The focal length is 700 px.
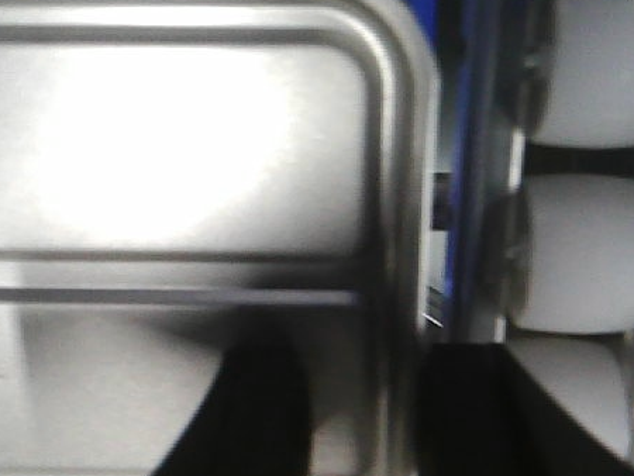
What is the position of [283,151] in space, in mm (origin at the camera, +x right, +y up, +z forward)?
(-5, 13, 105)

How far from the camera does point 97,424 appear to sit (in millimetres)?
122

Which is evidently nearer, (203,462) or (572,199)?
(203,462)

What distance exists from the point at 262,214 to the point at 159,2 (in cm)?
3.4

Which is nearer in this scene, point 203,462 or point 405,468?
point 203,462

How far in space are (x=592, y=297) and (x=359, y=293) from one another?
1.59 inches

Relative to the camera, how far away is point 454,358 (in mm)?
105

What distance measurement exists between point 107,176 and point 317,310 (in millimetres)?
39

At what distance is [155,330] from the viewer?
0.116m

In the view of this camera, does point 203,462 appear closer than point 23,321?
Yes

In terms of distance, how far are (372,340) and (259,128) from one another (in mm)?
39

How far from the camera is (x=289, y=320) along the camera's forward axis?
0.112 metres

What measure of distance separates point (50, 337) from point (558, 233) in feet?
0.282

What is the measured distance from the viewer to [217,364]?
116mm

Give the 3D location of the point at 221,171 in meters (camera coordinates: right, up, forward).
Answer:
(-0.015, 0.010, 0.107)

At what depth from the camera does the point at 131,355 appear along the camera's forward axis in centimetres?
11.8

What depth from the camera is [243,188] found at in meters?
0.108

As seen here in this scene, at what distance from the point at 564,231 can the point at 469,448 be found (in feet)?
0.151

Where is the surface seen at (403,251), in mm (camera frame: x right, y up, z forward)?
(14, -2, 109)

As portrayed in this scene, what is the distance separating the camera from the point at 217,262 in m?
0.112

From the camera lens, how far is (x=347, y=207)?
0.354 feet
